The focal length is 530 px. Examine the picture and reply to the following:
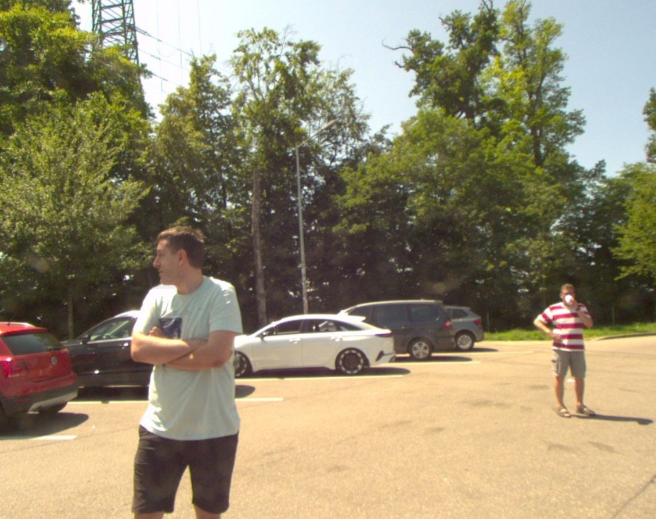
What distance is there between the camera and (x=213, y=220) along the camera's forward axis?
24.5m

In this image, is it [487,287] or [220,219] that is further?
[487,287]

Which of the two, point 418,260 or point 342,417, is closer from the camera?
point 342,417

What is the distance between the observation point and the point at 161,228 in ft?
75.0

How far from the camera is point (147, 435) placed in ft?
7.40

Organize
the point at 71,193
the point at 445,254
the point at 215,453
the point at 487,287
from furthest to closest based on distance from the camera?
1. the point at 487,287
2. the point at 445,254
3. the point at 71,193
4. the point at 215,453

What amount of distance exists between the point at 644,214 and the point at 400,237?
38.8 ft

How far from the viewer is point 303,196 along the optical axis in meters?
30.3

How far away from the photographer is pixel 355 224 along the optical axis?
89.4 feet

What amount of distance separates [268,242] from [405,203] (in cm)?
867

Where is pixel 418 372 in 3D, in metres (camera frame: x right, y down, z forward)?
(2.21, 2.80, 12.89)

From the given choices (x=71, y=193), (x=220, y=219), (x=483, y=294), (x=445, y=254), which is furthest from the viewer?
(x=483, y=294)

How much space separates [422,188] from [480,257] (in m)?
6.56

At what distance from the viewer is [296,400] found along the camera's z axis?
374 inches

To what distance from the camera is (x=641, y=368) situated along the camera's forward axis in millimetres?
12993

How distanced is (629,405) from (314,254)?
68.4ft

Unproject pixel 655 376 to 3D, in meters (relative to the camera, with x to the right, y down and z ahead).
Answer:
(6.99, 2.53, 11.46)

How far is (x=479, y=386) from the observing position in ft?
34.7

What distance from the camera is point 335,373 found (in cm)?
1180

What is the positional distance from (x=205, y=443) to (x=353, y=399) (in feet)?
24.2

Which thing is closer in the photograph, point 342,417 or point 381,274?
point 342,417

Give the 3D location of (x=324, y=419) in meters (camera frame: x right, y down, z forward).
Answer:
(-0.05, 2.43, 7.85)

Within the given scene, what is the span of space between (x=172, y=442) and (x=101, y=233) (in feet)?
54.2
